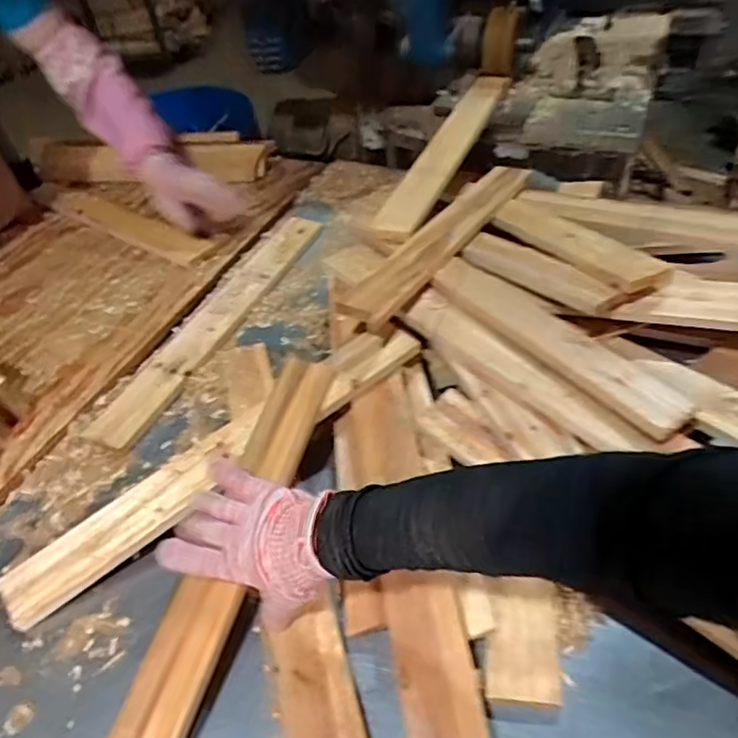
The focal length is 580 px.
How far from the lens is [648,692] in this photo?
0.473m

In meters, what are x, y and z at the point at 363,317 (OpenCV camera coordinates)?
(-0.006, -0.057, 0.645)

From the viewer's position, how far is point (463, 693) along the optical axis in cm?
44.8

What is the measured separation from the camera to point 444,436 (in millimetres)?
608

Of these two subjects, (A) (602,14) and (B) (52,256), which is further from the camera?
(A) (602,14)

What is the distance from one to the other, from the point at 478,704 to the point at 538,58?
1150mm

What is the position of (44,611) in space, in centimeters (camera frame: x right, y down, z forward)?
(-30.3, 22.6, 54.4)

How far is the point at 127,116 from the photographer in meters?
0.960

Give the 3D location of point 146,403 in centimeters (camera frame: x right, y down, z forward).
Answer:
(-27.9, 4.3, 73.0)

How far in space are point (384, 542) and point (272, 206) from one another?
812mm

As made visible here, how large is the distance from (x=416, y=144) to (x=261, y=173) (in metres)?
0.311

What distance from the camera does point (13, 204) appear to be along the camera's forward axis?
3.569ft

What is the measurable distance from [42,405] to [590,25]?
1317mm

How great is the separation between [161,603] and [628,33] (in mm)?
1338

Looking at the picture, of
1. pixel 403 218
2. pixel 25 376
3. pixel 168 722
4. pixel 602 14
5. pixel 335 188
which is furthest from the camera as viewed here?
pixel 602 14

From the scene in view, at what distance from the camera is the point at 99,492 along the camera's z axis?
651 mm

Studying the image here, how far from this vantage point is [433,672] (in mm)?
457

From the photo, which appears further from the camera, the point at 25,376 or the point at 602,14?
the point at 602,14

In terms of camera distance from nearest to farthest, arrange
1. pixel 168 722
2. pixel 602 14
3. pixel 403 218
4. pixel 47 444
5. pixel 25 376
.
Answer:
pixel 168 722
pixel 47 444
pixel 25 376
pixel 403 218
pixel 602 14

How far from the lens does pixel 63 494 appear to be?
0.652 m

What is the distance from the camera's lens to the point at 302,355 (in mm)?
788

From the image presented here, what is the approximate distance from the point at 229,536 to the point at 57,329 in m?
0.524

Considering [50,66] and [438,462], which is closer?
[438,462]
